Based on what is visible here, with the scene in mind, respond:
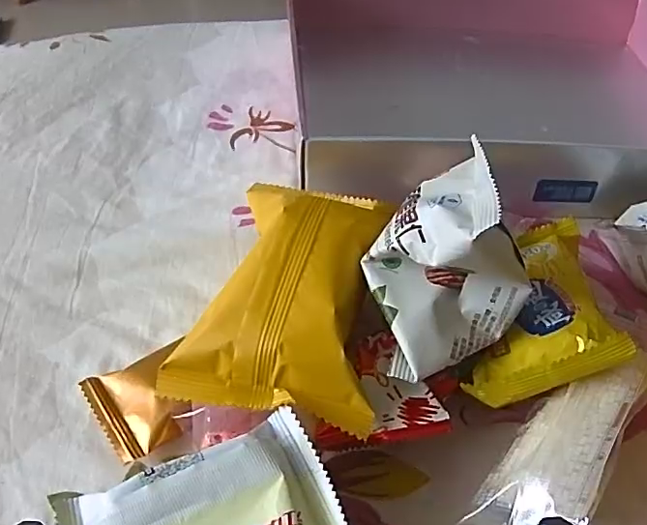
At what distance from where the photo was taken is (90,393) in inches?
10.66

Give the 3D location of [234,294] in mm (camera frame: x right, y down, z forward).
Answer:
(-31, 11, 252)

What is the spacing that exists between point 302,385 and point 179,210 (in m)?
0.149

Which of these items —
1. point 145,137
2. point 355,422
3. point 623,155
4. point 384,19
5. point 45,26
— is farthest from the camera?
point 45,26

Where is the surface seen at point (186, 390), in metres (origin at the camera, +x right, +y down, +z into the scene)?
(-0.047, 0.044, 0.243)

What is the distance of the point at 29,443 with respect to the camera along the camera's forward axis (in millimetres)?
263

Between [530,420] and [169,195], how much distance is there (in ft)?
0.688

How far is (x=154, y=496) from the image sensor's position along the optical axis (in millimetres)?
210

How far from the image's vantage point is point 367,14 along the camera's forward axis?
1.535 ft

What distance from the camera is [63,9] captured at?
1205 mm

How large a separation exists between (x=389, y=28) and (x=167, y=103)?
0.161m

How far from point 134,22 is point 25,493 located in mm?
1060

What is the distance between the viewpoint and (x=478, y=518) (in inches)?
9.17

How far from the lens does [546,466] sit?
23.1 cm

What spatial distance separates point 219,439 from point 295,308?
0.052 meters

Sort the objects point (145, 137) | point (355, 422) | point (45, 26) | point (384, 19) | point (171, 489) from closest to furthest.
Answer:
1. point (171, 489)
2. point (355, 422)
3. point (145, 137)
4. point (384, 19)
5. point (45, 26)

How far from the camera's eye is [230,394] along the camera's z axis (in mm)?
242

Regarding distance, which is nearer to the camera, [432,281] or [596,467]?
[596,467]

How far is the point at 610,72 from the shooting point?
0.457m

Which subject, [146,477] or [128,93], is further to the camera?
[128,93]

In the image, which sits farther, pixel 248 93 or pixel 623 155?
pixel 248 93

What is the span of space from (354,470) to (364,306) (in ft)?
0.198

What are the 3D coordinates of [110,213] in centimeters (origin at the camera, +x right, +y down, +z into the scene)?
(-10.7, -2.6, 35.4)
